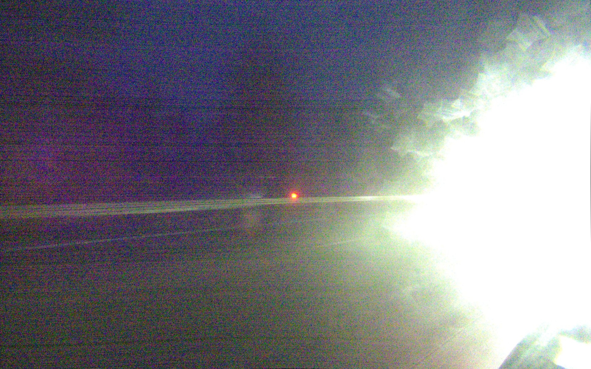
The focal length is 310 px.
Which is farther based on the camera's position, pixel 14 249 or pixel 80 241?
pixel 80 241

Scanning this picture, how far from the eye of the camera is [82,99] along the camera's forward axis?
13411 mm

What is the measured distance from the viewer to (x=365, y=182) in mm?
60123

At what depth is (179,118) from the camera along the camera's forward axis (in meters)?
69.4

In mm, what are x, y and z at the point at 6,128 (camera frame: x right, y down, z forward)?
(-11599, -2079, 12448)

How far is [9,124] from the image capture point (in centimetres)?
1252

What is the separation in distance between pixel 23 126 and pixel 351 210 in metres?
15.2

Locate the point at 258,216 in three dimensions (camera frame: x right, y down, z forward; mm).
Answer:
(-1438, 1479, 13218)

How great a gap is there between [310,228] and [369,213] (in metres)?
6.07

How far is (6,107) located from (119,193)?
637 centimetres

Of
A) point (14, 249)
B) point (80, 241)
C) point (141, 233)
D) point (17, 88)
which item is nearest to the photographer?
point (14, 249)

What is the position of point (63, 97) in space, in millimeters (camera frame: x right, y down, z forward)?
(-9662, -3405, 12946)

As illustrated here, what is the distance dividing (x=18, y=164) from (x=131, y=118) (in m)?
4.77

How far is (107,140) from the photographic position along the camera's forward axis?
36.8 meters

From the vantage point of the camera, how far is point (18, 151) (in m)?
12.9

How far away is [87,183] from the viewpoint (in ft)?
34.3

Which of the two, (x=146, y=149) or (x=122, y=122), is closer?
(x=122, y=122)

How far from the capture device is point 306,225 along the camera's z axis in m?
10.2

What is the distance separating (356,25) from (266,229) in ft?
28.0

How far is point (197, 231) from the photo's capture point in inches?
356

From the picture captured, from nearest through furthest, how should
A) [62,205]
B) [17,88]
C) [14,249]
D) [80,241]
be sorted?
1. [14,249]
2. [80,241]
3. [62,205]
4. [17,88]

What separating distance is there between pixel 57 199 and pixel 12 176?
16.6ft

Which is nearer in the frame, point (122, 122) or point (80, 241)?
point (80, 241)
